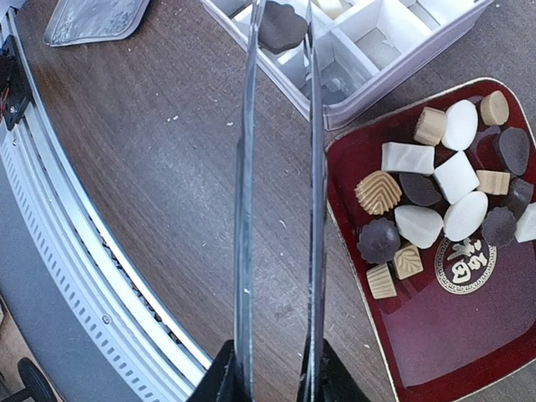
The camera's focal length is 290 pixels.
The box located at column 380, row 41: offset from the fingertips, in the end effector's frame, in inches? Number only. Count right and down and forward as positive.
[+3.1, -4.8, +5.9]
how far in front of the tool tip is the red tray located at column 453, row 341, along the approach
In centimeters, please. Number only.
5.6
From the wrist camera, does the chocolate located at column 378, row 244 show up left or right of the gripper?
right
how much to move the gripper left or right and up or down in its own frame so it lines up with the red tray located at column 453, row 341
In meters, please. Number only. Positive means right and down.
[+0.147, +0.092]
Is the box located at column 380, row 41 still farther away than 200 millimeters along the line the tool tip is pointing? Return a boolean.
False
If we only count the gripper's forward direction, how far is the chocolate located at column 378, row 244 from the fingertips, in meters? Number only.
0.085
